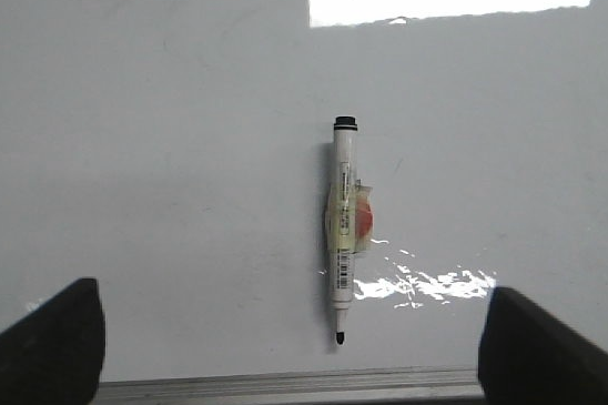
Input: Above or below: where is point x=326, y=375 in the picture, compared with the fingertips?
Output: Below.
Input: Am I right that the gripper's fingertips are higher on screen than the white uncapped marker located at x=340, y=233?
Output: No.
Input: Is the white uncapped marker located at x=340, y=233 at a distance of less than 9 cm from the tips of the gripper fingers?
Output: No.
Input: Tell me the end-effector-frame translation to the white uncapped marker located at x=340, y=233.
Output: Right by 3.0 cm, down by 8.2 cm and forward by 19.5 cm.
